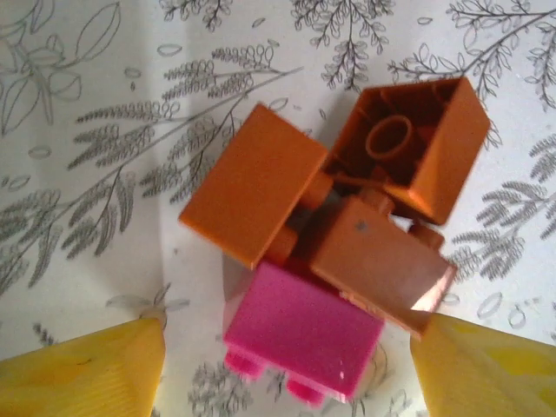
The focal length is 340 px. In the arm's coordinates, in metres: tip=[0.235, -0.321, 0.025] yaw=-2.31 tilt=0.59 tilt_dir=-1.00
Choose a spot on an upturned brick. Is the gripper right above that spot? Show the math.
Upturned brick: pixel (413, 148)
Spot straight below the gripper: (287, 332)
Error right in the picture ≈ 0.028 m
Error up in the picture ≈ 0.048 m
Picture right, in the arm's axes = (cos(yaw), sin(yaw)) = (cos(-2.31), sin(-2.31)) = (-0.674, -0.739)
Picture up, in the arm's axes = (-sin(yaw), cos(yaw)) = (0.739, -0.674)
Move = error right × picture right + error up × picture up = 0.028 × (-0.674, -0.739) + 0.048 × (0.739, -0.674) = (0.017, -0.053) m
Target = tip + move = (0.235, -0.321) + (0.017, -0.053) = (0.252, -0.374) m
Length of the move = √(0.017² + (-0.053)²) = 0.056 m
Lined up (within 0.02 m)? 0.056 ≥ 0.02, so no
